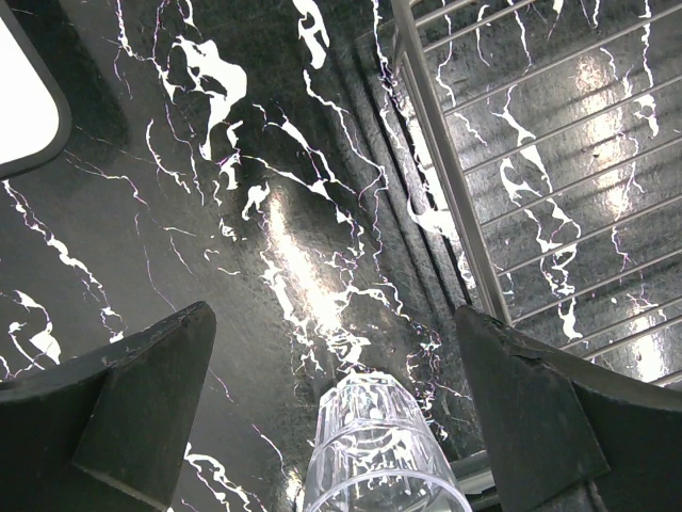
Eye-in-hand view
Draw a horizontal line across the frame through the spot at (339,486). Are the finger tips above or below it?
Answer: Above
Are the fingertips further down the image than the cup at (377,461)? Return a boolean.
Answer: False
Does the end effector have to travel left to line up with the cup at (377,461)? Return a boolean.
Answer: False
